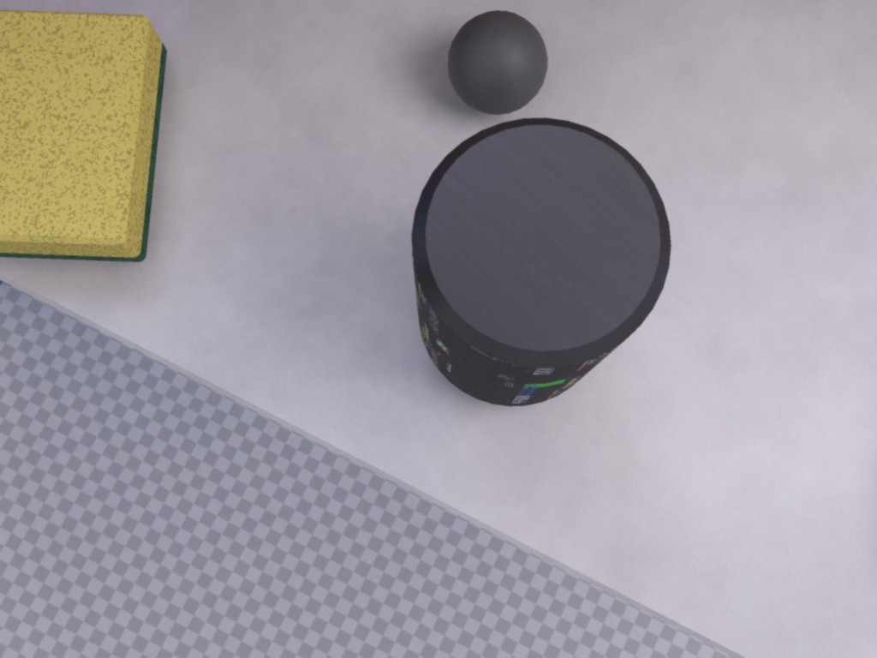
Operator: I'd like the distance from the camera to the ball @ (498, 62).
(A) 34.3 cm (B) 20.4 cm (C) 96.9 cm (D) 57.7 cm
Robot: A
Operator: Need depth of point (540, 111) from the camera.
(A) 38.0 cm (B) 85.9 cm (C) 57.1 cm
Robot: A
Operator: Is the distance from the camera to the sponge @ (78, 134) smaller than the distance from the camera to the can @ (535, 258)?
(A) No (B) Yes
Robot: A
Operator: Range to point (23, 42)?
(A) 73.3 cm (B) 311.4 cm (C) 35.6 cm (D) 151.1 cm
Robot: C
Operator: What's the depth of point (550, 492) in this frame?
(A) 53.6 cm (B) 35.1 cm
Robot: B
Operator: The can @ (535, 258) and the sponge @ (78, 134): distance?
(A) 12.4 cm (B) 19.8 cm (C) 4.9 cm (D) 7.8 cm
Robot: B
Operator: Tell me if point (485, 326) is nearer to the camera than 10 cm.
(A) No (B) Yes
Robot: A
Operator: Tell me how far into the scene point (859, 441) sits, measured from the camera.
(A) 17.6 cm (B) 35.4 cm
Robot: B
